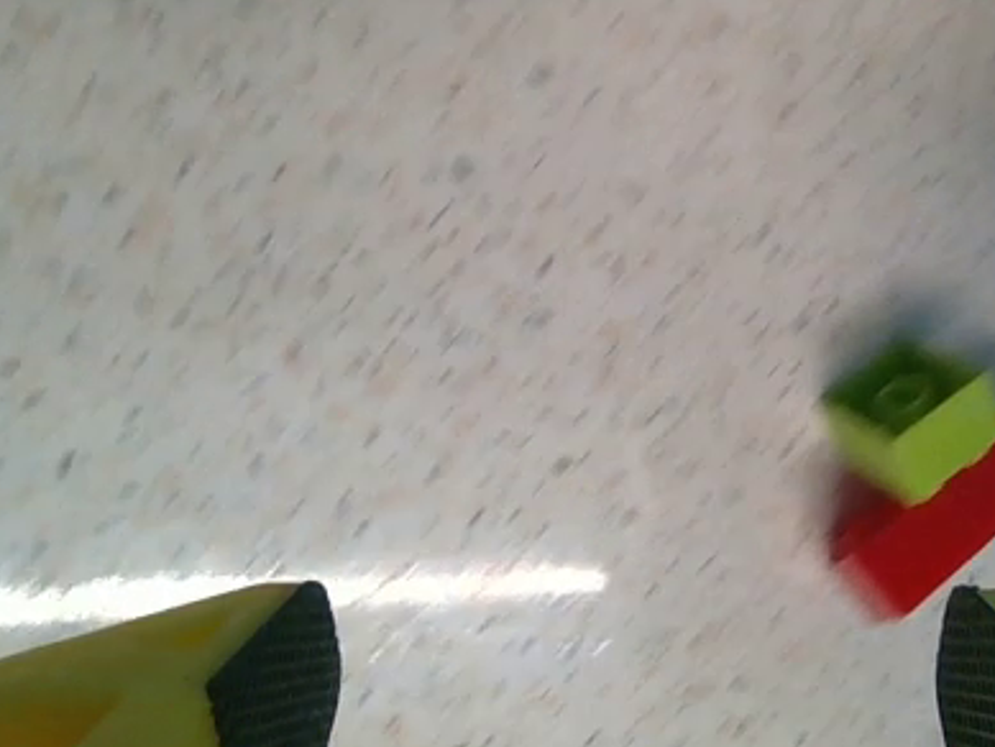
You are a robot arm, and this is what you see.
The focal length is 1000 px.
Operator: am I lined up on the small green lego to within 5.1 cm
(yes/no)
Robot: No.
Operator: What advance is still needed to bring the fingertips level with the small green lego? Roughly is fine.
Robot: 14 cm.
